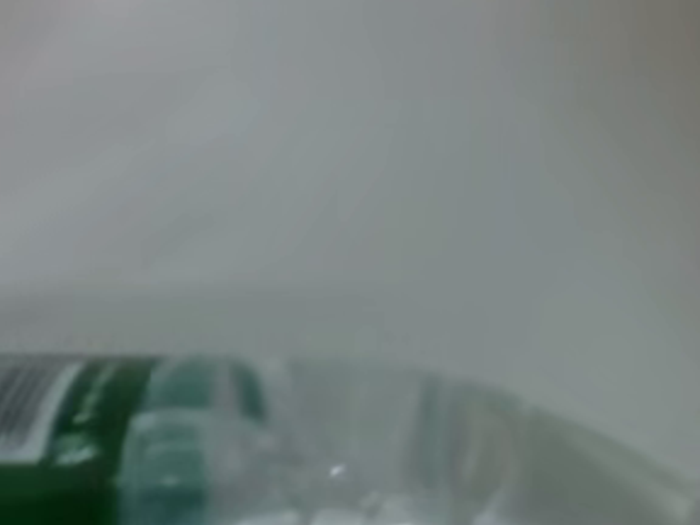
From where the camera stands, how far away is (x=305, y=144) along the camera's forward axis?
10.56 inches

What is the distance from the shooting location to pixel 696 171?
25.4cm

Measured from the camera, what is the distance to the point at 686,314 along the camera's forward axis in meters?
0.241

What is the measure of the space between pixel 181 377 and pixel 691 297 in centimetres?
9.1

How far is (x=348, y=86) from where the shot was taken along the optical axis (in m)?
0.273

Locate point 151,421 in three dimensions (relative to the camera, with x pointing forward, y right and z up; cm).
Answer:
(18.9, -2.6, -2.1)

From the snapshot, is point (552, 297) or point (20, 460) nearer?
point (20, 460)

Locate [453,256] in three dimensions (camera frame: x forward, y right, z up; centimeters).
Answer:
(25.3, 1.8, 0.1)

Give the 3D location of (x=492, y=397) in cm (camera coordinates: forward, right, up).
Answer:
(22.4, 2.2, -2.1)

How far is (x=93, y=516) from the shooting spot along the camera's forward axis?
18.1cm

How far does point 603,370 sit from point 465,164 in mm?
47

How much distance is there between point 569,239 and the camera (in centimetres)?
25.1

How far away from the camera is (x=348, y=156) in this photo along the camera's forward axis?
0.871 ft

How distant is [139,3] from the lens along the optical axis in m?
0.288

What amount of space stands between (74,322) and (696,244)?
10.7 cm

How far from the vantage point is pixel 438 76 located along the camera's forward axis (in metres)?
0.271

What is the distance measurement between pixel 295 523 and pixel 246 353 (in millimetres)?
67

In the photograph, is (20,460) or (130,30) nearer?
(20,460)

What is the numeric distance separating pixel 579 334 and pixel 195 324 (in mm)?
66

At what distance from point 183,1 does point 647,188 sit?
0.097m

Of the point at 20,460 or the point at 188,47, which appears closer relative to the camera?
the point at 20,460
